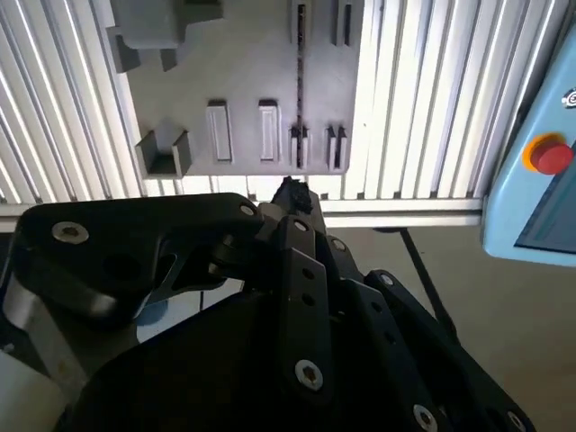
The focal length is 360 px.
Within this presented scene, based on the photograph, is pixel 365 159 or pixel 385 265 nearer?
pixel 365 159

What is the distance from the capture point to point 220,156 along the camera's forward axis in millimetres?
351

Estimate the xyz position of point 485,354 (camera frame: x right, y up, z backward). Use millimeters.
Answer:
(958, -670, -1701)

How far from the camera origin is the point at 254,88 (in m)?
0.322

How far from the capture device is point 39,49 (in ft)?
1.021

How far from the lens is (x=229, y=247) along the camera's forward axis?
0.342 ft

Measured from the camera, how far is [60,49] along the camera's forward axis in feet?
1.027

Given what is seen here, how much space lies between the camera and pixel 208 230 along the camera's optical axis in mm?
96

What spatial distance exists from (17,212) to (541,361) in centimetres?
216.2

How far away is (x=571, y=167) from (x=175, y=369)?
40.7 centimetres

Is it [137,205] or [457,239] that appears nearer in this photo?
[137,205]

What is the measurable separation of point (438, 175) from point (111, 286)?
1.228 ft

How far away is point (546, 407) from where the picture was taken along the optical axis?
1.944 meters

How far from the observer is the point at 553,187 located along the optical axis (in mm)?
348

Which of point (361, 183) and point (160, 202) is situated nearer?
point (160, 202)

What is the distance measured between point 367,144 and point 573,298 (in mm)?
1677

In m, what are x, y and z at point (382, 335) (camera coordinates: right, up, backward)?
(0.022, -0.027, -0.081)
